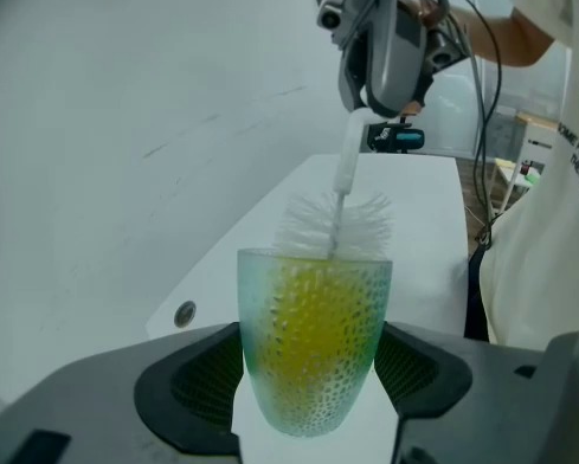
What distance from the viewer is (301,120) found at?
3.217 ft

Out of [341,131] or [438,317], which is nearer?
[438,317]

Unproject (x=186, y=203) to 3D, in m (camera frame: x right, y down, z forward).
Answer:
(-0.378, -0.108, 0.614)

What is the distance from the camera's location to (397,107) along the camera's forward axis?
85mm

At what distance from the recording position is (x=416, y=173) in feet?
1.505

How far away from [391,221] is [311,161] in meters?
0.495

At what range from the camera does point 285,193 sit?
60.2cm

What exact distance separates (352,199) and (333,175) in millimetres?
170

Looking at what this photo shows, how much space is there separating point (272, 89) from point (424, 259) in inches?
39.27

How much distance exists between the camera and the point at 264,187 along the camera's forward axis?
0.880 m

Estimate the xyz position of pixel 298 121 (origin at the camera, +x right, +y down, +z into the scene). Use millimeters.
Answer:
(47, -659, 971)

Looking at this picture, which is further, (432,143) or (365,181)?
(432,143)

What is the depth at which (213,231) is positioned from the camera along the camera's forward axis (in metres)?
0.717

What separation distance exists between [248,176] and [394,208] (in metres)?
0.633

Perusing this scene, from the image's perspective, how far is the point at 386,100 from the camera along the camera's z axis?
0.272 feet

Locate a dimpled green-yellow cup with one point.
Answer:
(314, 337)

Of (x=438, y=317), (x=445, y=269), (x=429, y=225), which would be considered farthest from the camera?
(x=429, y=225)

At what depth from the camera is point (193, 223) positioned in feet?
2.123
